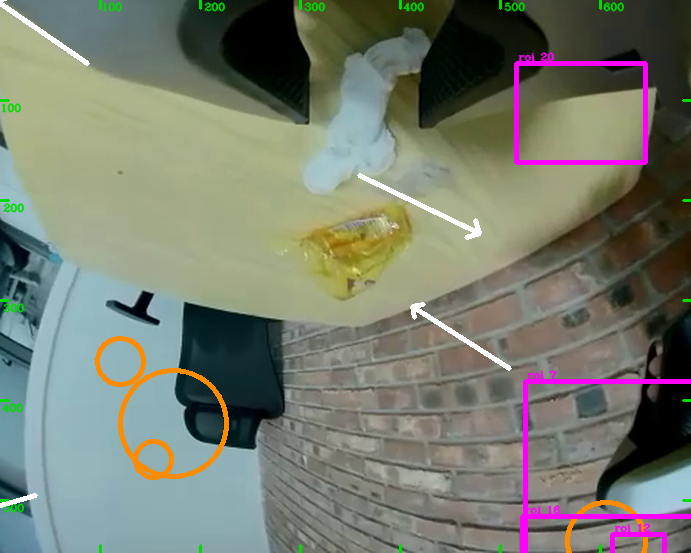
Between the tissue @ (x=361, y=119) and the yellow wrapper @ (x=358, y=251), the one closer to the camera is the tissue.
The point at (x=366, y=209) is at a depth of 0.17 m.
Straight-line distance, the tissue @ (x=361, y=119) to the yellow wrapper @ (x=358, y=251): 0.10 m.
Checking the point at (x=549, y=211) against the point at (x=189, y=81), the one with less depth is the point at (x=189, y=81).
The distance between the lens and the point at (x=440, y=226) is 0.20 m.
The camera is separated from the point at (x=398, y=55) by 0.07 m.
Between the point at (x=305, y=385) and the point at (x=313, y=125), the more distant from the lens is the point at (x=305, y=385).
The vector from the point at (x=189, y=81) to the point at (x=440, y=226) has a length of 0.21 m.
